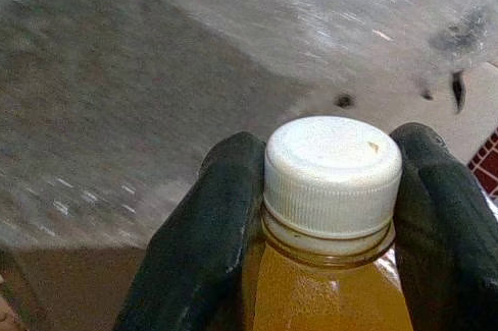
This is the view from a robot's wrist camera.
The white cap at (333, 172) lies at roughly 0.073 m from the camera.
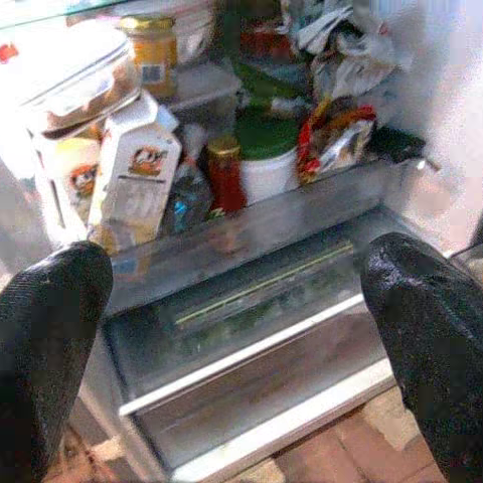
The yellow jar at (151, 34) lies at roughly 0.453 m from the camera.
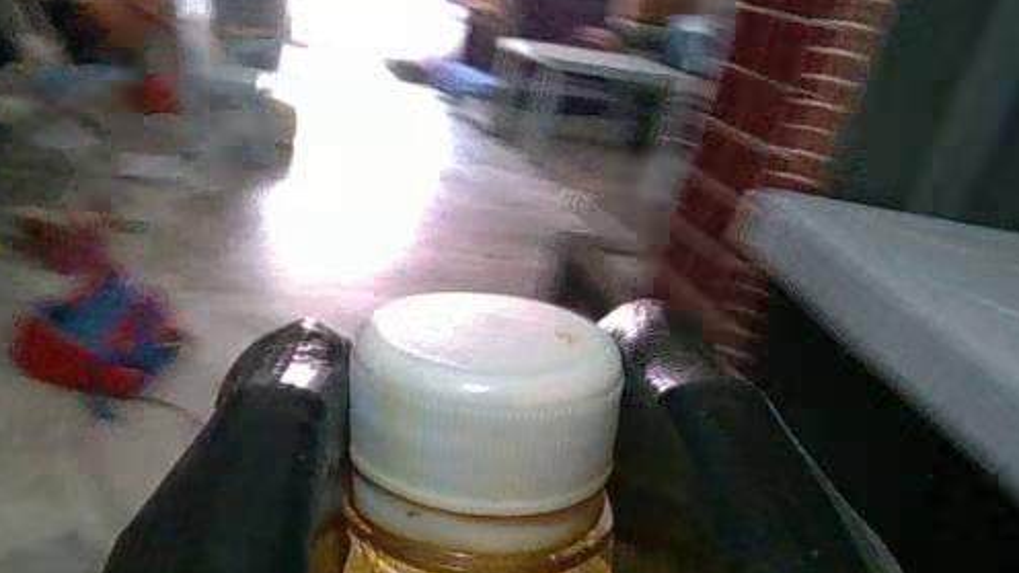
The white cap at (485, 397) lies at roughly 0.076 m from the camera.
